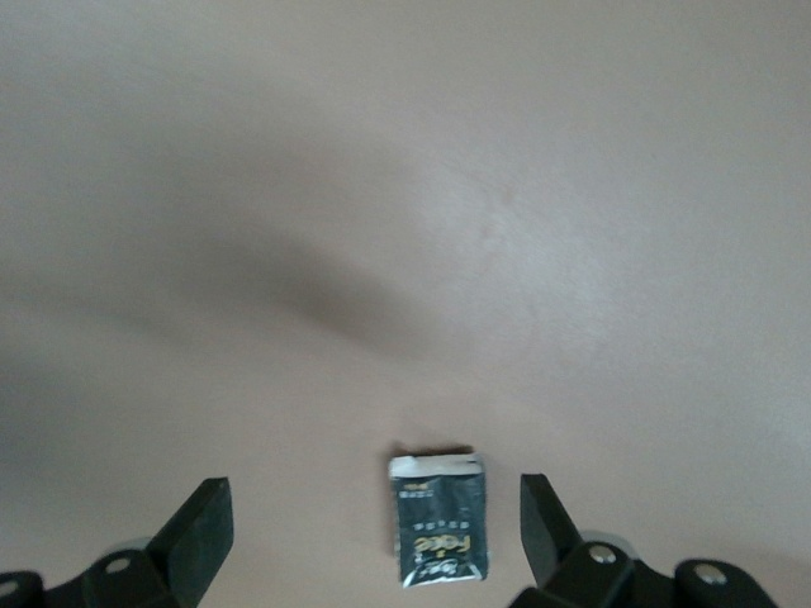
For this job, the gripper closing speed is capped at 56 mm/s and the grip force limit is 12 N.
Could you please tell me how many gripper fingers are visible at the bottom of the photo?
Two gripper fingers

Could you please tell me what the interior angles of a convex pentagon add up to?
The interior angles of a convex pentagon add up to 540 degrees.

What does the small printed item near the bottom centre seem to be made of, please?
Thin plastic or foil

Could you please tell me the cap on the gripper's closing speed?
56 mm/s

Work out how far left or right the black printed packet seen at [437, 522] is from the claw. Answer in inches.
right 1.1 inches

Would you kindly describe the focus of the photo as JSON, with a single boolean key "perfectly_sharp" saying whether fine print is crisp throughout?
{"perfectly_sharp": false}

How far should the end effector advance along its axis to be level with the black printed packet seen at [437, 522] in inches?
3.6 inches

